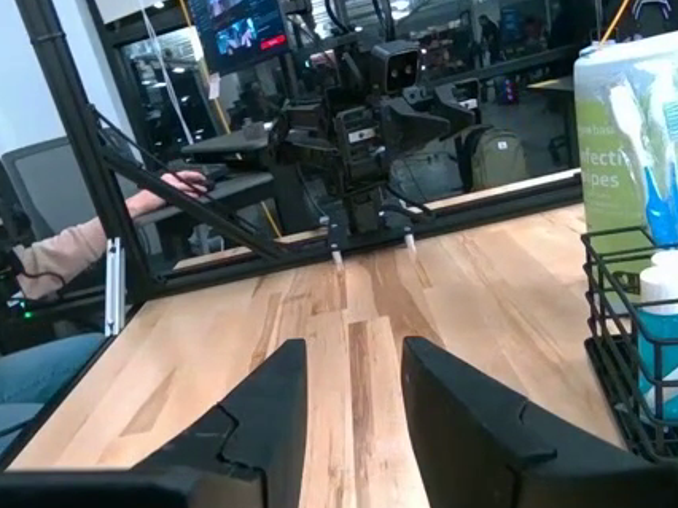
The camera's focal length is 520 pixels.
1. How far does the hand have to reach forward to get level with the small blue bottle (centimetres)?
15.1 centimetres.
